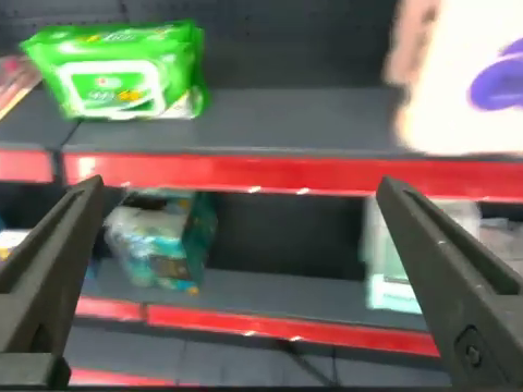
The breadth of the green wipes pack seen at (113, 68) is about 108 millimetres.
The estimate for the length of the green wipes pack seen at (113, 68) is 185 millimetres.
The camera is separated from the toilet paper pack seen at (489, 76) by 297 millimetres.
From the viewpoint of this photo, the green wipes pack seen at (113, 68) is 396 millimetres away.
